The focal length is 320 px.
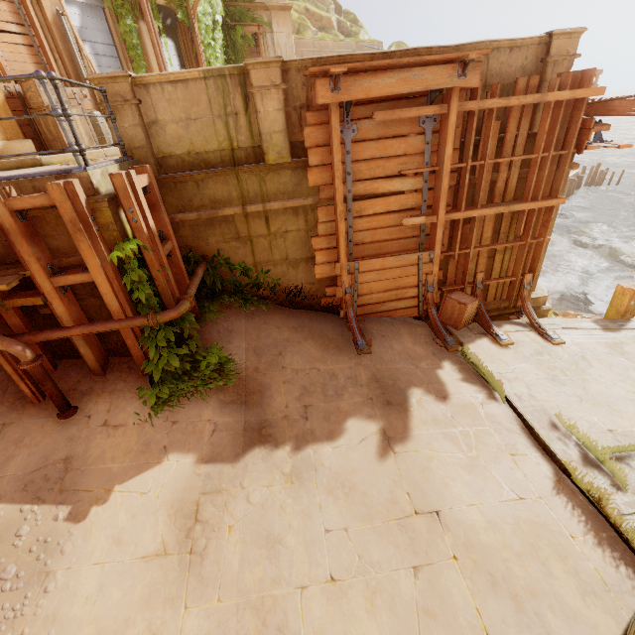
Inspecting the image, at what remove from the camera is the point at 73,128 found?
383 centimetres

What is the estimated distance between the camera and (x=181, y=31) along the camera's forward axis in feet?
37.9

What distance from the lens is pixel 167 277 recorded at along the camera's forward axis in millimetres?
4812

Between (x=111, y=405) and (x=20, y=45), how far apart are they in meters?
9.19

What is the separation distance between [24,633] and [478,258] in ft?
29.0

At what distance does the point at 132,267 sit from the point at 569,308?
15386 mm

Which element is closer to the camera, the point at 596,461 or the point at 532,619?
the point at 532,619

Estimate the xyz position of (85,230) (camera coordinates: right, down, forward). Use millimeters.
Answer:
(-2895, -1085, 3967)

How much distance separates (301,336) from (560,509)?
15.0ft

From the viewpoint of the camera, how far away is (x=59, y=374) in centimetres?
496

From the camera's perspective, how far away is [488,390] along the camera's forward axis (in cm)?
549

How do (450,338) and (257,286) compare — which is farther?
(257,286)

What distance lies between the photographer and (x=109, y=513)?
145 inches

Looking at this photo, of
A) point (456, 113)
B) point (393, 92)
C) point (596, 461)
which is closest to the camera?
point (596, 461)

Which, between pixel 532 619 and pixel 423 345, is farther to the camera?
pixel 423 345

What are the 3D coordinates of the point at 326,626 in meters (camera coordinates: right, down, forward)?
(0.09, 2.88, 2.96)

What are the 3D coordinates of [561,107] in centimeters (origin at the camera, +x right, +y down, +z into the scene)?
(439, -378, 573)

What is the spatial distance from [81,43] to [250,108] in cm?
722

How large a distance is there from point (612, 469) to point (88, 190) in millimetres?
7784

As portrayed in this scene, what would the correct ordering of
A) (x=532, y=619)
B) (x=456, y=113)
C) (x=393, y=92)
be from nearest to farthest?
(x=532, y=619) → (x=393, y=92) → (x=456, y=113)

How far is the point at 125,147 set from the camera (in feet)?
17.6

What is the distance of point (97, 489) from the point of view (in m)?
3.86

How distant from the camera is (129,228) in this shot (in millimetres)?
4586
